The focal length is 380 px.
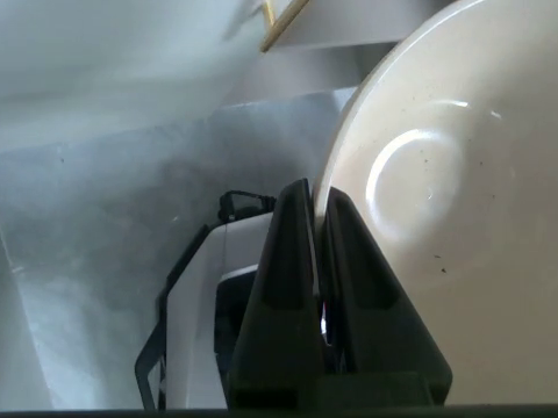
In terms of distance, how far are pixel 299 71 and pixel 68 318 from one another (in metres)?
0.71

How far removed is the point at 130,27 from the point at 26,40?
6.1 centimetres

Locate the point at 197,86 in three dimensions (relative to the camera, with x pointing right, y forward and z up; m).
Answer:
(-0.097, 0.451, 0.145)

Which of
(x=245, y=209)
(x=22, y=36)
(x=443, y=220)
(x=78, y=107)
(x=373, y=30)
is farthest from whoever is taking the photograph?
(x=245, y=209)

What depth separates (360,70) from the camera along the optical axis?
85.9 cm

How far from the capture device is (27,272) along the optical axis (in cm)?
74.9

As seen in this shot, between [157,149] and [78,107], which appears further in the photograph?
[157,149]

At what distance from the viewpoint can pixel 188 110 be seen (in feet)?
1.93

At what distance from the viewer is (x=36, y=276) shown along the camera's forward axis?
75.7cm

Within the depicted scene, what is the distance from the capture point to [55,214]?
2.487 ft

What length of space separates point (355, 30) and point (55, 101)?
1.324ft

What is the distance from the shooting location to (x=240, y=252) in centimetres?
67.3

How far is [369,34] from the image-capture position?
55.6 centimetres

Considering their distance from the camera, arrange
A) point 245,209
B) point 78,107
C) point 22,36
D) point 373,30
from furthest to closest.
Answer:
1. point 245,209
2. point 373,30
3. point 78,107
4. point 22,36

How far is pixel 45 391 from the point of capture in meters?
0.77

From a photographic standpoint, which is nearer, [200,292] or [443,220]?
[443,220]

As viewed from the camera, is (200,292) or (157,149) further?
(157,149)

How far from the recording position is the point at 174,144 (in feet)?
2.70

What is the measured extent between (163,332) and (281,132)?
51.1cm

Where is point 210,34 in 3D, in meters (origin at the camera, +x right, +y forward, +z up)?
(-0.053, 0.297, 0.137)

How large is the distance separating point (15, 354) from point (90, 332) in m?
0.16

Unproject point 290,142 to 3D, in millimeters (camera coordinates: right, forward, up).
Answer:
(27, 915, 161)

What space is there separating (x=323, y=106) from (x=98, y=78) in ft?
2.21
